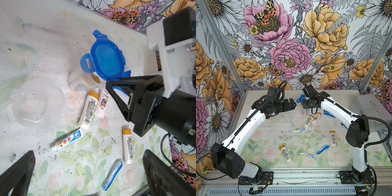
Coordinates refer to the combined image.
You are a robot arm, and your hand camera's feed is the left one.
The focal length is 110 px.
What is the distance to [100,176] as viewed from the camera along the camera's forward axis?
379mm

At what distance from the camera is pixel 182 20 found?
123mm

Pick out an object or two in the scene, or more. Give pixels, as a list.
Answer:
- cup (74,76)

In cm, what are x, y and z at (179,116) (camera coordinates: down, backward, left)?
(2.1, -14.2, -9.8)

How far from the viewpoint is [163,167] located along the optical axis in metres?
0.077

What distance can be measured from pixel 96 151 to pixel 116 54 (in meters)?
0.300

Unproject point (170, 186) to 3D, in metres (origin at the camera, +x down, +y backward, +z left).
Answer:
(0.050, -0.070, -0.043)

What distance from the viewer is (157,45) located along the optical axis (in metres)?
0.143

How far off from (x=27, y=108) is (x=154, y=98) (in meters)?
0.290

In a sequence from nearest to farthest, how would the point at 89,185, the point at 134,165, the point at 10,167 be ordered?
the point at 10,167
the point at 89,185
the point at 134,165

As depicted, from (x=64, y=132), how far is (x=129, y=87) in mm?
239

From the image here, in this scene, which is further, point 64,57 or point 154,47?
point 64,57

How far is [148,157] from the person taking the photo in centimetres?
9.3

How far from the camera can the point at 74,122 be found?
0.347 meters

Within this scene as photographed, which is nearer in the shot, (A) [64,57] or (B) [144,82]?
(B) [144,82]

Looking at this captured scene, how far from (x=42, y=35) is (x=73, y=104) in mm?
219

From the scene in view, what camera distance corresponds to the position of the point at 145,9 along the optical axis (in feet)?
1.690

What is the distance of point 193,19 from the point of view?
0.123 metres
